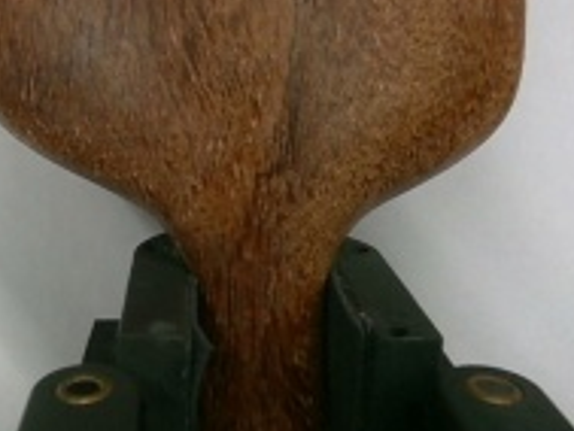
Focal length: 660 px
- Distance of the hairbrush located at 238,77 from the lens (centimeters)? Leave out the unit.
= 7.0
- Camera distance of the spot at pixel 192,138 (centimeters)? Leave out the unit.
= 7.0
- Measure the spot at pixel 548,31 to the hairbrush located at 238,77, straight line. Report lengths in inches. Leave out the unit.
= 4.6
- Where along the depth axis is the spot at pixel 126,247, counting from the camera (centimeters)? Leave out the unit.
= 12.5
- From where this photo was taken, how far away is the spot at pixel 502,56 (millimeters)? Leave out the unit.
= 82
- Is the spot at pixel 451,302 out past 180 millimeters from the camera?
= No
